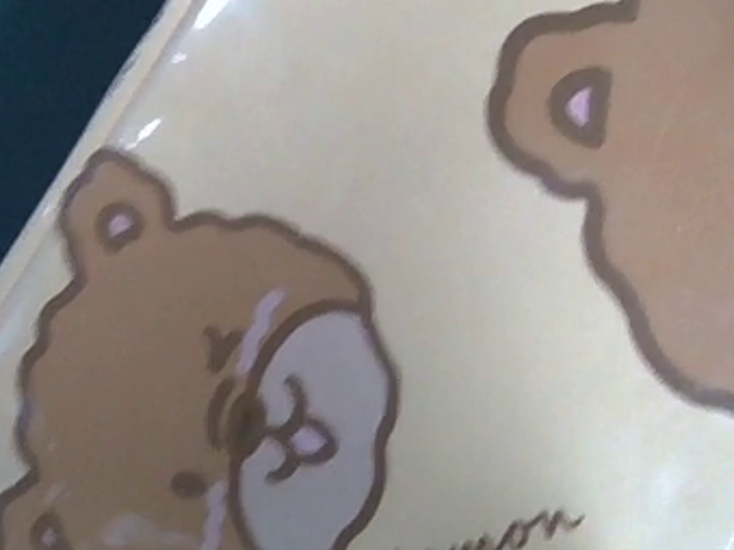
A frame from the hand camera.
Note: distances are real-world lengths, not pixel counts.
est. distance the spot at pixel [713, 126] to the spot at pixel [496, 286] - 32 millimetres
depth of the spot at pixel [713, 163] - 116 millimetres
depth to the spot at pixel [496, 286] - 120 millimetres
